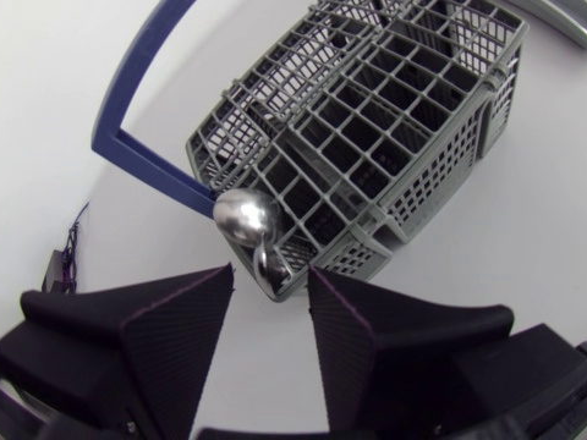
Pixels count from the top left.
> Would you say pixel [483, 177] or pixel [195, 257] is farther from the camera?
Of pixel [483, 177] and pixel [195, 257], the one with the larger depth is pixel [195, 257].
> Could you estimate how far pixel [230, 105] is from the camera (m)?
Seen from the camera, pixel [230, 105] lies at a depth of 0.186 m.
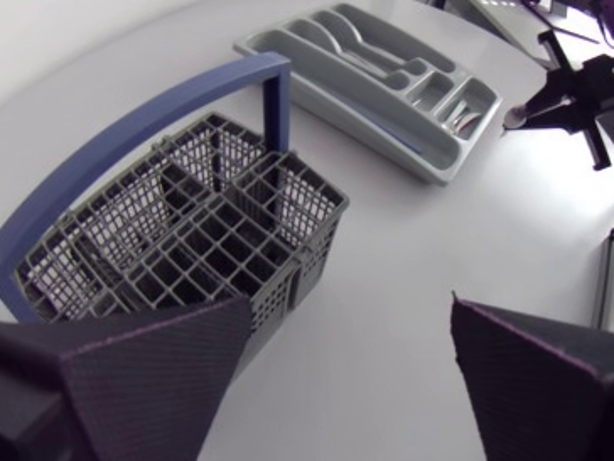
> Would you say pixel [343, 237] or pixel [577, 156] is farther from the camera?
Of pixel [343, 237] and pixel [577, 156], the one with the larger depth is pixel [577, 156].
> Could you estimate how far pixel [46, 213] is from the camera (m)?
Seen from the camera, pixel [46, 213] lies at a depth of 0.133 m.
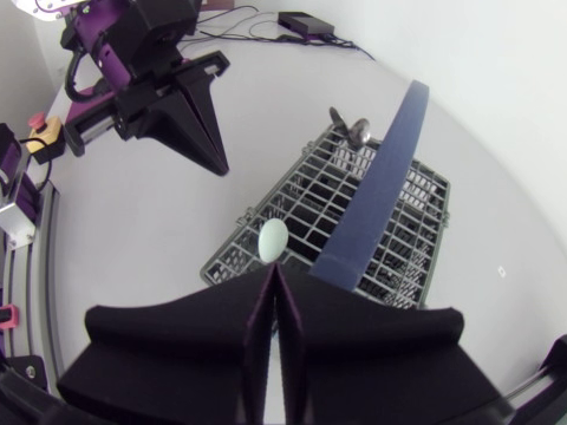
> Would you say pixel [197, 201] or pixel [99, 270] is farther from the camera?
Of pixel [197, 201] and pixel [99, 270], the one with the larger depth is pixel [197, 201].
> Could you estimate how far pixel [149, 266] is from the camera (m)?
Seen from the camera, pixel [149, 266] lies at a depth of 0.292 m.
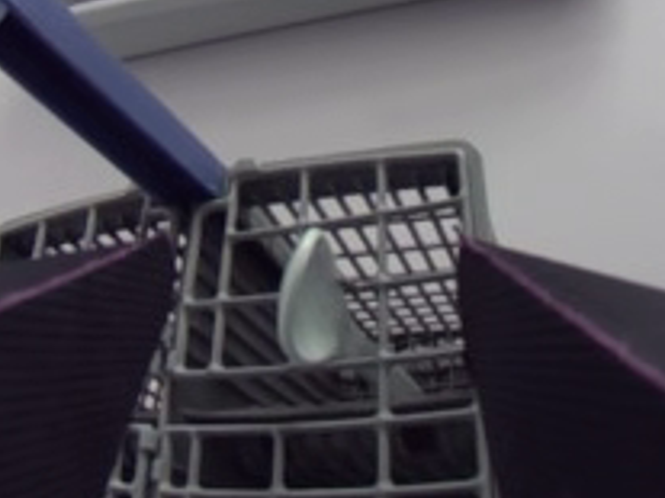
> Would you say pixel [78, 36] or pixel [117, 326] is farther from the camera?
Of pixel [78, 36] and pixel [117, 326], the one with the larger depth is pixel [78, 36].
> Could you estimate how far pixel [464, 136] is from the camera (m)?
Seen from the camera, pixel [464, 136] lies at a depth of 0.312 m.
